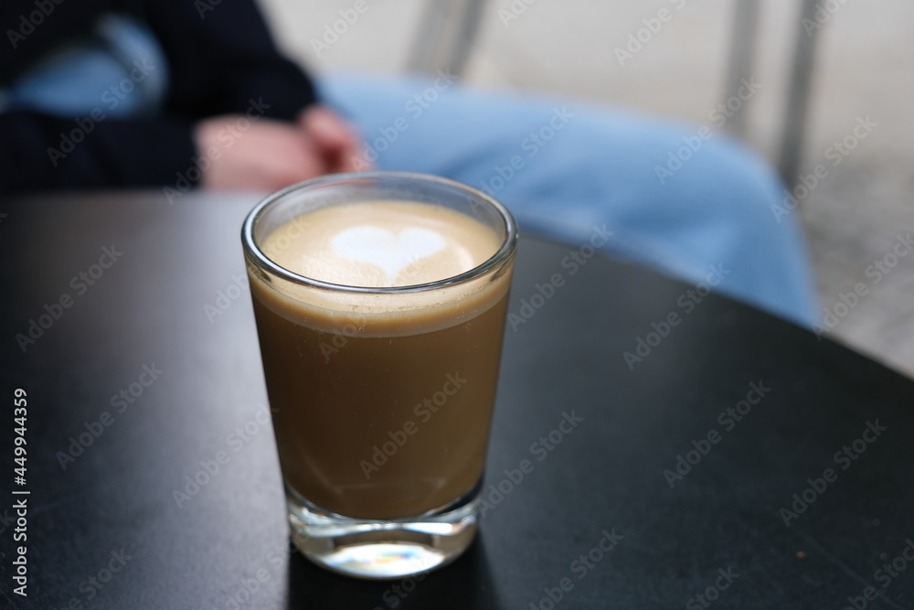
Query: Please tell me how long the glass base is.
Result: 48 millimeters
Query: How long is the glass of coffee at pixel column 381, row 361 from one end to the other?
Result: 104 millimeters
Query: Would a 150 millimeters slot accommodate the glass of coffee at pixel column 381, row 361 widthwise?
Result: yes
